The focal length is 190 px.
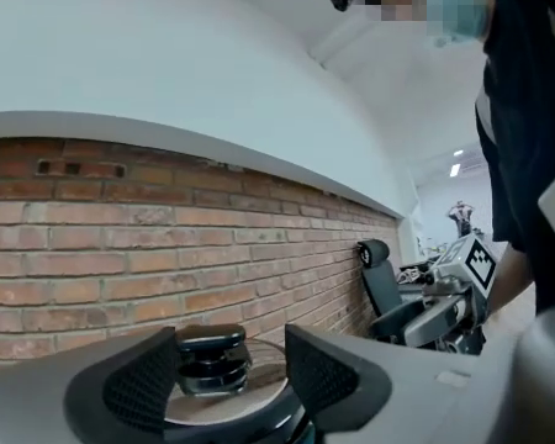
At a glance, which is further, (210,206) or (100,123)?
(210,206)

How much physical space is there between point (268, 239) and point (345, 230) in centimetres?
68.5

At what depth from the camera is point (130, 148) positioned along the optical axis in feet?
1.26

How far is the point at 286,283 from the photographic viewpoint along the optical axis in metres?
0.68

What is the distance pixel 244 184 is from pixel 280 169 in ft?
0.47

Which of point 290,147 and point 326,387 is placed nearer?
point 326,387

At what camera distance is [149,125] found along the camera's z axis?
32.0cm

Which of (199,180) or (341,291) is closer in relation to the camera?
(199,180)

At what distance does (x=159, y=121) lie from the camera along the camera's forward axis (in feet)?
1.07

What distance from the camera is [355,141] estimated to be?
1360 mm

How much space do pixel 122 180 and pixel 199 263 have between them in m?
0.30

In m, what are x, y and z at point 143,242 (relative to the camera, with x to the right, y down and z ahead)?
(-0.315, 0.046, 0.366)

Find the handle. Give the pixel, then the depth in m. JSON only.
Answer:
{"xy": [210, 359], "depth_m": 0.173}

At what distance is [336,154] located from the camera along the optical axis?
96.0 cm

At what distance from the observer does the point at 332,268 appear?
0.95 meters

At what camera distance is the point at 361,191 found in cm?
112.5

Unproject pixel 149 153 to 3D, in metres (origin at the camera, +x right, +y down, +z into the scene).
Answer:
(-0.343, -0.200, 0.425)

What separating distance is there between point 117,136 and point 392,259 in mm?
2456
